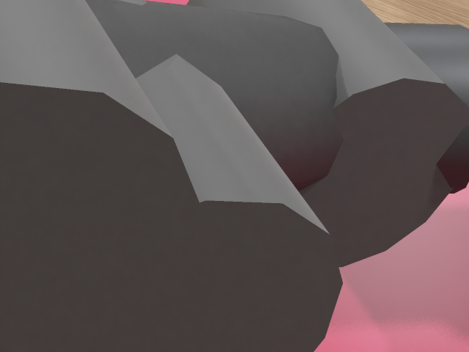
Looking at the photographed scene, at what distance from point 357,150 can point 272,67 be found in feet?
0.251

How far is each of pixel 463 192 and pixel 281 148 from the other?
27.2cm

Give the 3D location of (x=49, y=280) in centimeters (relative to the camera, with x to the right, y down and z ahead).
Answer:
(-4.4, 2.5, 24.0)

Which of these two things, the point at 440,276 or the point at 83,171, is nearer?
the point at 83,171

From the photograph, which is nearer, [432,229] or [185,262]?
[185,262]

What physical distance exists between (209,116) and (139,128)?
0.202 ft

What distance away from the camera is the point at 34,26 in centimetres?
22.5

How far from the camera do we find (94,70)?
221 millimetres

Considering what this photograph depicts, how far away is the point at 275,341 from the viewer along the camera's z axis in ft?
0.970

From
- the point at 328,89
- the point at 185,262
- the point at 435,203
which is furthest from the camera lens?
the point at 435,203

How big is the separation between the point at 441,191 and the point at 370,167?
1.97 inches

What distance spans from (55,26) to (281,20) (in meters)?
0.198

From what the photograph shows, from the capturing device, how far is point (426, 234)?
1.908 feet

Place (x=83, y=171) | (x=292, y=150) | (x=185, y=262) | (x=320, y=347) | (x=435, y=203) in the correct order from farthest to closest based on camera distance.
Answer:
(x=320, y=347) → (x=435, y=203) → (x=292, y=150) → (x=185, y=262) → (x=83, y=171)

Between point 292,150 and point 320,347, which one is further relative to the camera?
point 320,347

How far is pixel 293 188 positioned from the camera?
286mm

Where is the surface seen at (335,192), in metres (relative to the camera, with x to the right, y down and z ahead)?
(0.043, 0.007, 0.432)

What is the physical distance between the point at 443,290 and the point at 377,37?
0.177 metres

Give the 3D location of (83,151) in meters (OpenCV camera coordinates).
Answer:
(-0.033, -0.005, 0.220)

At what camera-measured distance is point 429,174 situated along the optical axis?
452 millimetres

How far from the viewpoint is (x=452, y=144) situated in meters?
0.444

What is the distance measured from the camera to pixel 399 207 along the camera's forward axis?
18.01 inches

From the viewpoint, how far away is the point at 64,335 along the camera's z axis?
25.5 cm
